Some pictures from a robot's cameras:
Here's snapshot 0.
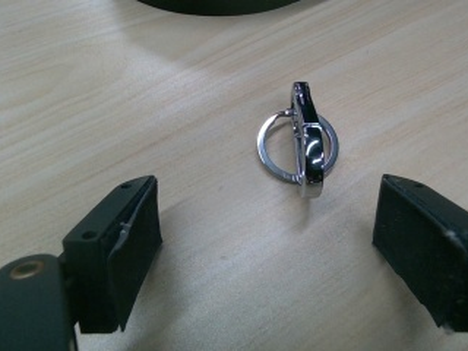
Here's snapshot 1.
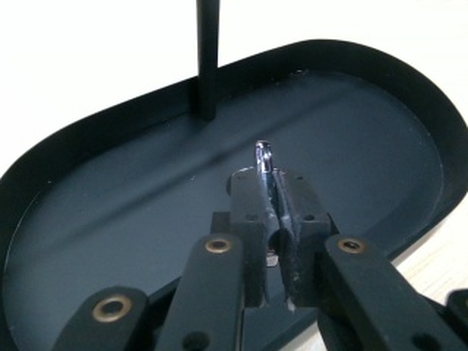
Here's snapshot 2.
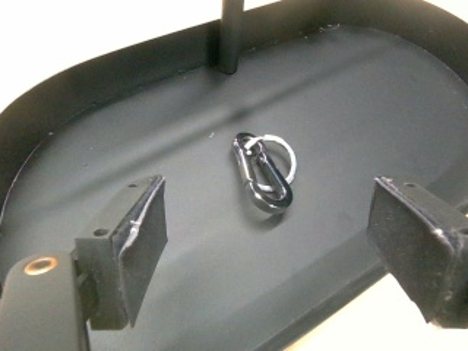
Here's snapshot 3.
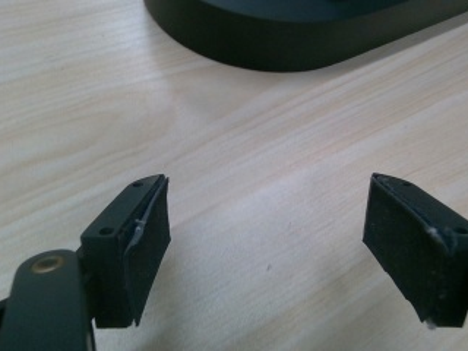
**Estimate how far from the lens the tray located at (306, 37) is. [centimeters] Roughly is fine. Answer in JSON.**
{"result_cm": 15}

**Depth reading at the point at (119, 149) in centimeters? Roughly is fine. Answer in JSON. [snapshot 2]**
{"result_cm": 17}

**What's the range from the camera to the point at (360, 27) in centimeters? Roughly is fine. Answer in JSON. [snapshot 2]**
{"result_cm": 23}

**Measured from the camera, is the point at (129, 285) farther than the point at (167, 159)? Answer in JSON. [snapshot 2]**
{"result": false}

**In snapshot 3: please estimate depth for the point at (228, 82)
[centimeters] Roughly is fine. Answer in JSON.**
{"result_cm": 16}

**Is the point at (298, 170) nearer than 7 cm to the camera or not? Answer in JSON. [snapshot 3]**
{"result": false}

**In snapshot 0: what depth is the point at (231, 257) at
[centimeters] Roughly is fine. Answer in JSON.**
{"result_cm": 10}

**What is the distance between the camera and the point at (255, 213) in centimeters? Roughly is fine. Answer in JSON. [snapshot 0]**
{"result_cm": 11}

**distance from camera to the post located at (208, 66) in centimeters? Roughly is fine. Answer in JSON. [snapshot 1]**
{"result_cm": 19}

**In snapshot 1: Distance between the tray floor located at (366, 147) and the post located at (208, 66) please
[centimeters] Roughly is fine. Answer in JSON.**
{"result_cm": 12}

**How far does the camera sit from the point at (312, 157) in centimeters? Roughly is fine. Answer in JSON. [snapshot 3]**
{"result_cm": 14}

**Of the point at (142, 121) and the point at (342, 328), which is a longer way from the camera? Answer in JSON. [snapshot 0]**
{"result": "point at (142, 121)"}

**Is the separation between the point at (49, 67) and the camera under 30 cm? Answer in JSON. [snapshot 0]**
{"result": true}

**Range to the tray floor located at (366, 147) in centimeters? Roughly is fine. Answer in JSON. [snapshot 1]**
{"result_cm": 23}

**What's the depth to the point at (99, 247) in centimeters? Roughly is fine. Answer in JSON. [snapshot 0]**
{"result_cm": 6}

